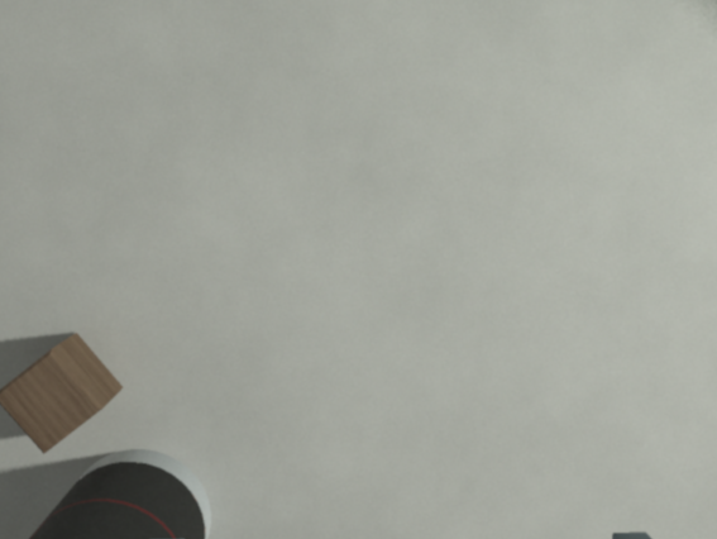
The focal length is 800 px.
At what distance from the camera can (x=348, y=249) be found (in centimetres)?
35.9

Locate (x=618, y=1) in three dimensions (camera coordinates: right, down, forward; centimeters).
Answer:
(11.3, -11.6, 34.4)

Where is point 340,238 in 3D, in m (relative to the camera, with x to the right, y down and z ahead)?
(-0.008, -0.014, 0.358)

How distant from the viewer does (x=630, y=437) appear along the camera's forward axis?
37.3 cm

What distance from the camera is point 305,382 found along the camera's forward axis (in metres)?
0.368

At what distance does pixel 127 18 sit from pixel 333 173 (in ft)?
0.359

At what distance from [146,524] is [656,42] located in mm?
291

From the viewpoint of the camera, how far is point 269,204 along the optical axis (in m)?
0.356

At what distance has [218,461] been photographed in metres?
0.373

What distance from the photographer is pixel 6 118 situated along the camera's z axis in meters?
0.350

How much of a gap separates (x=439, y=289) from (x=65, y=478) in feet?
0.633

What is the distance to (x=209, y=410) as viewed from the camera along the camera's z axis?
37.0cm

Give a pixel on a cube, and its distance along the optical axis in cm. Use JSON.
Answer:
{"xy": [58, 392], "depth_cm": 33.5}

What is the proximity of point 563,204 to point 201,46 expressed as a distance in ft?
0.567

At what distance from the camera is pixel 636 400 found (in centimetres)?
37.0
